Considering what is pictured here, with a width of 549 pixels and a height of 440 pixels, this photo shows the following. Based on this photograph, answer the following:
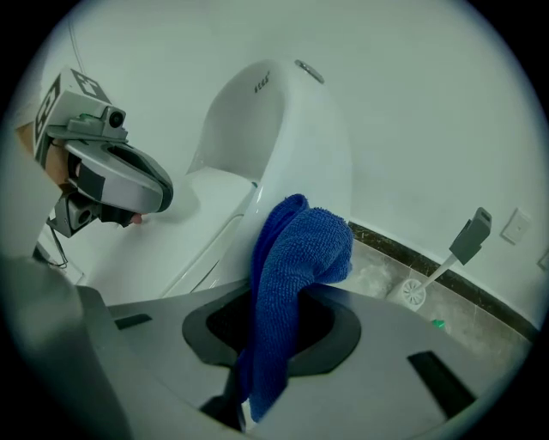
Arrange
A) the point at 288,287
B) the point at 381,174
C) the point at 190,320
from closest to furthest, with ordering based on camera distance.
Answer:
the point at 190,320 → the point at 288,287 → the point at 381,174

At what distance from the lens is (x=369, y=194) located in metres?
0.406

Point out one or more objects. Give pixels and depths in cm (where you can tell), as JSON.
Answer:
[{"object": "toilet brush", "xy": [421, 289]}, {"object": "blue cloth", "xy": [295, 257], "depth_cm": 8.0}]

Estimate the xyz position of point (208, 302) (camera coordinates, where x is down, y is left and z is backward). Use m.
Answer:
(0.047, 0.037, -0.061)

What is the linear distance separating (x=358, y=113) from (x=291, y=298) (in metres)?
0.481

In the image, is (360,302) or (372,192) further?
(372,192)

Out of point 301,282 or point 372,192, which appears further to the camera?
point 372,192

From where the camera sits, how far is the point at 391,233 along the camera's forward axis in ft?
1.314

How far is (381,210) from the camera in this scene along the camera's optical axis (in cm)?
39.9

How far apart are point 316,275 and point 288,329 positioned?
0.039m

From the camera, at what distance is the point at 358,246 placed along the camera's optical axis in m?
0.523

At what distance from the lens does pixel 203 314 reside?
0.048 meters

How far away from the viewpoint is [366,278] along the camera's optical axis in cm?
41.3

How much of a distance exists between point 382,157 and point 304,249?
438mm

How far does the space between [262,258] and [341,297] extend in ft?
0.201

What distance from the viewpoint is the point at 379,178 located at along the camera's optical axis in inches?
13.77

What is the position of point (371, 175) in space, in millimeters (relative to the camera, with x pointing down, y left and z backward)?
(-143, -329, -366)

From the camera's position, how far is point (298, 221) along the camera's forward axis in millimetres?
95
